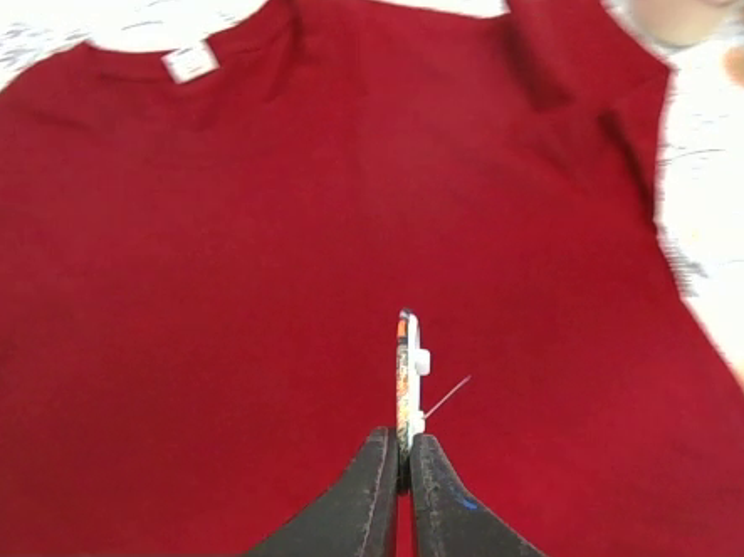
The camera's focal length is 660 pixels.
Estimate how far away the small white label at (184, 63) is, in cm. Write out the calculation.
Real span ~ 3.2 cm
Endpoints: (168, 71), (211, 52)
Span in the image = sqrt((211 - 168)**2 + (71 - 52)**2) = 47 px
Distance = focal length * real span / span in the image = 660 * 3.2 / 47 = 44.9 cm
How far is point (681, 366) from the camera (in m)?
0.45
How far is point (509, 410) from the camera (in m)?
0.42
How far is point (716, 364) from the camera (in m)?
0.45
